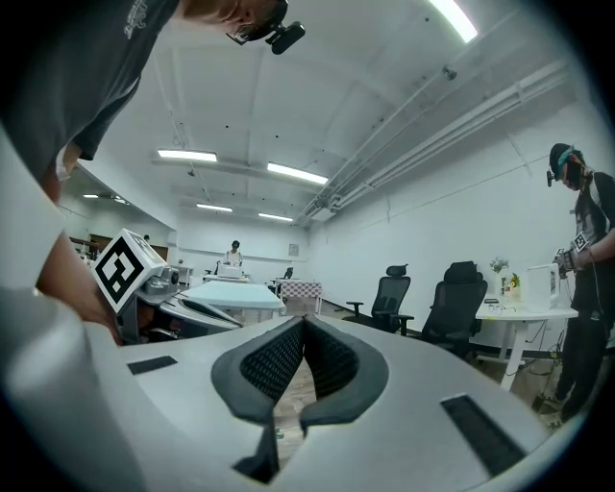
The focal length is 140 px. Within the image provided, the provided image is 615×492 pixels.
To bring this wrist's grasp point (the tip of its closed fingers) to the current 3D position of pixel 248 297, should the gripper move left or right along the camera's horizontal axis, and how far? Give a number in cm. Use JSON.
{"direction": "left", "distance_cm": 47.5}

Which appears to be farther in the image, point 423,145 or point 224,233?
point 224,233

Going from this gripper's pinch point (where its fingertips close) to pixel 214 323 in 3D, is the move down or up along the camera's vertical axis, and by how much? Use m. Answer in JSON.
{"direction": "down", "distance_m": 0.037}

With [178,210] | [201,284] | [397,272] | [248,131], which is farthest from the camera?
[178,210]

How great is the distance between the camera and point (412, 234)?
2.188 metres

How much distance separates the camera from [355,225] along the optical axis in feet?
12.382

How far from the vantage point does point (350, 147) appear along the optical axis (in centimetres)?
275.7

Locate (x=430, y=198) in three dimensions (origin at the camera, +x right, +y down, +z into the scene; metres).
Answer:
(2.062, -0.767, 1.898)

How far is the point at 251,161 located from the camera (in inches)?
129.88

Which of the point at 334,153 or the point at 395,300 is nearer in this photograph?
the point at 395,300

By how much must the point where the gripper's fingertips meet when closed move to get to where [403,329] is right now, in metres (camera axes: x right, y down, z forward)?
(0.876, 0.695, 0.929)

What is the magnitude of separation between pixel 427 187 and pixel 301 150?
2.655 meters

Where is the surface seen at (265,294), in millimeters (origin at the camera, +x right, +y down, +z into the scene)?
(-387, 490, 1362)

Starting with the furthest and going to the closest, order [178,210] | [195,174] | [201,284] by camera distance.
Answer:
[178,210]
[195,174]
[201,284]

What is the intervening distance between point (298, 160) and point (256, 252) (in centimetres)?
383.3

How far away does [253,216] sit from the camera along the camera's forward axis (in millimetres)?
5570

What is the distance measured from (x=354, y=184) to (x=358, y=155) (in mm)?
847

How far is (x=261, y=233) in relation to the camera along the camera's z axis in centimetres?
583.4

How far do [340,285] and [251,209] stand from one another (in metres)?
4.338

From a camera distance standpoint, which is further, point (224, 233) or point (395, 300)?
point (224, 233)

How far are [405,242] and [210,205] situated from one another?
5.414 metres

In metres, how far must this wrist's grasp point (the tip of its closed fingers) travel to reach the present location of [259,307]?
1.076

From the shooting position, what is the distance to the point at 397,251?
2.465m

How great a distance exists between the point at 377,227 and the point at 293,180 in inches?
96.86

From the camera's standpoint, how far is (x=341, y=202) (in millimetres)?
3555

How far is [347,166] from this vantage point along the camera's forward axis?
3.250m

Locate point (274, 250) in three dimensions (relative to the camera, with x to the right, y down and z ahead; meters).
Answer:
(-1.269, 0.226, 5.915)
